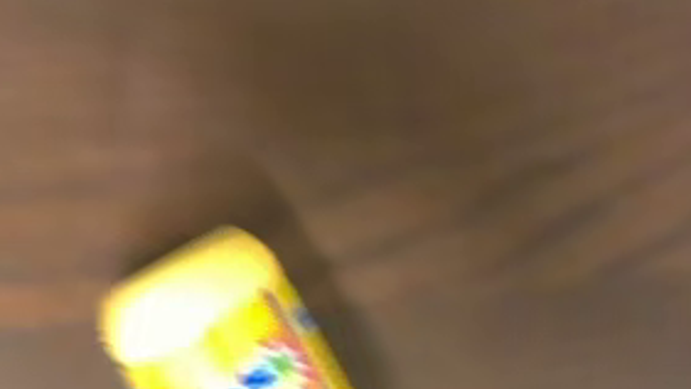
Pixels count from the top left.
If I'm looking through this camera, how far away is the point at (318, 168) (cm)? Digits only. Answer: 29.7
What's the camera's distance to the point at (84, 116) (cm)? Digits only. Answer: 27.4
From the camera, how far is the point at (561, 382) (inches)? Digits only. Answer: 12.2
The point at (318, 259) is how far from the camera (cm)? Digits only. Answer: 29.1
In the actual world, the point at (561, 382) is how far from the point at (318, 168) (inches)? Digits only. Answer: 4.7
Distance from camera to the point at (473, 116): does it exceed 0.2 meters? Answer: yep
